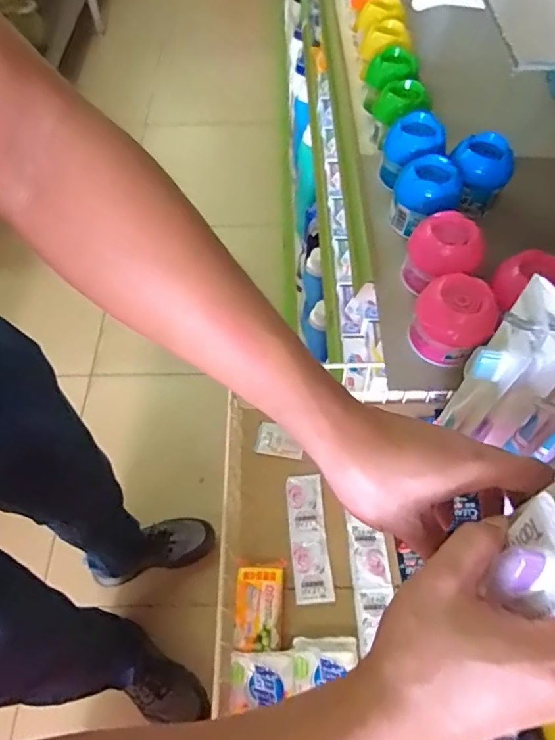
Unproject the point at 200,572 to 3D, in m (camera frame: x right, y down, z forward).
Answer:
(-0.183, 0.482, 1.200)

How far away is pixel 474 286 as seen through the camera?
0.432 meters

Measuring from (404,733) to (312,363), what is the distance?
0.609ft

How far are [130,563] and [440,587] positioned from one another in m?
1.002

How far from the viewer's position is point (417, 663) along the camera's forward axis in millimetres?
226

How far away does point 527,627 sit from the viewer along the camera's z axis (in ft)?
0.740

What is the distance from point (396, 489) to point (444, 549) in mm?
39

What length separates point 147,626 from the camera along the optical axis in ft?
3.646

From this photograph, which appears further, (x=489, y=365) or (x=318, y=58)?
(x=318, y=58)

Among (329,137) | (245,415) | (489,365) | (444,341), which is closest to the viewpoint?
(489,365)

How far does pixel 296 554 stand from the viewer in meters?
0.640

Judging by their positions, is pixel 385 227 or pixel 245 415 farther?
pixel 245 415

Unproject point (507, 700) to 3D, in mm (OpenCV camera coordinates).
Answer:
(99, 141, 215)

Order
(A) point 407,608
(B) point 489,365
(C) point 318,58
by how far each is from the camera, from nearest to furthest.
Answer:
(A) point 407,608 → (B) point 489,365 → (C) point 318,58

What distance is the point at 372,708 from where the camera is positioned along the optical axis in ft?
0.726

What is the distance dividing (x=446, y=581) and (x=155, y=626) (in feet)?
3.448

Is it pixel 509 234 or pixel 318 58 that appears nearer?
pixel 509 234

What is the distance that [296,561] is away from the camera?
63.6 centimetres

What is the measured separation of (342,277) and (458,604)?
0.691m

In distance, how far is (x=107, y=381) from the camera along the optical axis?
1683 millimetres

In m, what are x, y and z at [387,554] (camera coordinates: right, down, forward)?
(0.138, 0.232, 0.632)

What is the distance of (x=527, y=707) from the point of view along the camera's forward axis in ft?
0.706

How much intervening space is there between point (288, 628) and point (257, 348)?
1.458 ft
